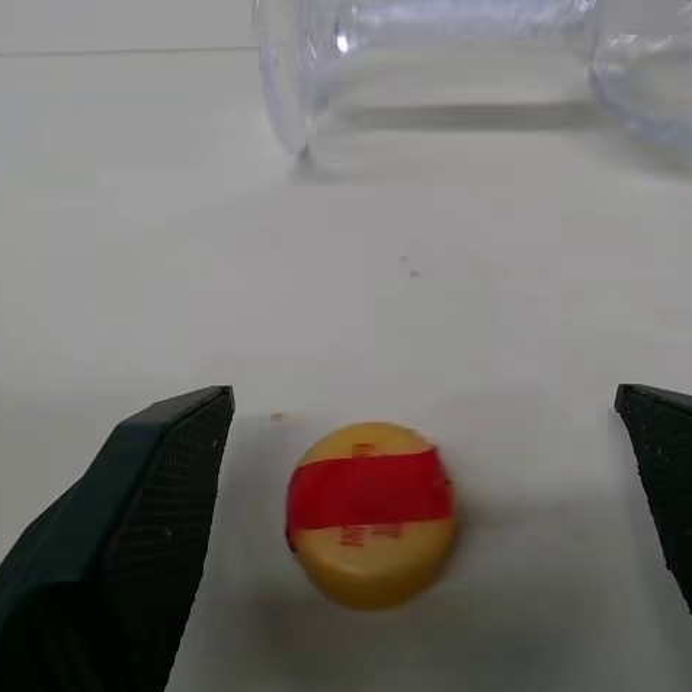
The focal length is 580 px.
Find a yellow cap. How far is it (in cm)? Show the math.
Position in the image: (377, 480)
Opposite edges: (372, 423), (372, 608)
Size in the image = 608 - 423 = 185 px
Actual size ≈ 2.8 cm
Distance from the camera = focal length · actual size / size in the image = 580 · 2.8 / 185 = 8.8 cm
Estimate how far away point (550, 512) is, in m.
0.097
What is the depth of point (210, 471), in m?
0.084
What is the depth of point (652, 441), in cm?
8.9
